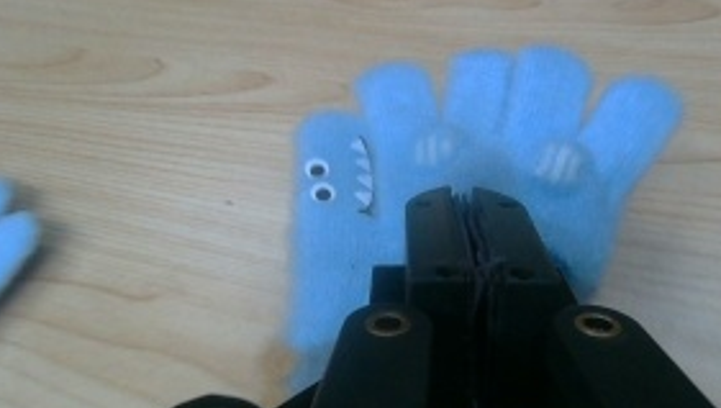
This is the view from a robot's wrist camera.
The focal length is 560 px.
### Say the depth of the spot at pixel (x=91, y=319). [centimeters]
approximately 18 cm

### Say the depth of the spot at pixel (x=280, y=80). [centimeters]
approximately 22 cm

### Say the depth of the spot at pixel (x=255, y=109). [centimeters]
approximately 22 cm

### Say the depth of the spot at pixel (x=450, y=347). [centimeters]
approximately 8 cm

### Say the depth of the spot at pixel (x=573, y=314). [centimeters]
approximately 7 cm

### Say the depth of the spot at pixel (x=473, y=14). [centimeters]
approximately 22 cm

